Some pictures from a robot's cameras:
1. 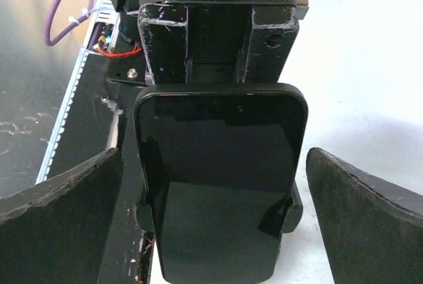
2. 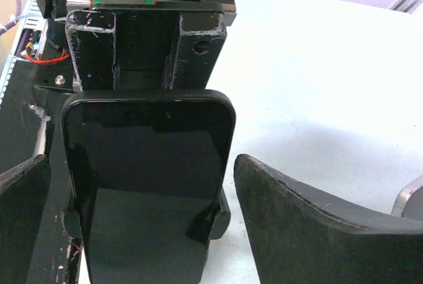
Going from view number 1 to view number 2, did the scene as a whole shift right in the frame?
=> no
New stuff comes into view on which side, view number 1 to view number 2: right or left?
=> right
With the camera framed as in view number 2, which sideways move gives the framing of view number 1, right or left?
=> left
